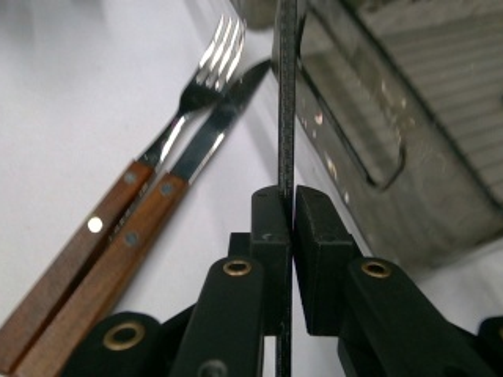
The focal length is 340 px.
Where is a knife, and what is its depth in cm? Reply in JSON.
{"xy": [95, 297], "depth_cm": 13.1}
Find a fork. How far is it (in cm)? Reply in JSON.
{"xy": [29, 319], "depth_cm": 12.8}
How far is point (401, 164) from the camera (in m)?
0.116
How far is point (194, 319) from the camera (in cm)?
5.5
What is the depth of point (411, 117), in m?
0.105
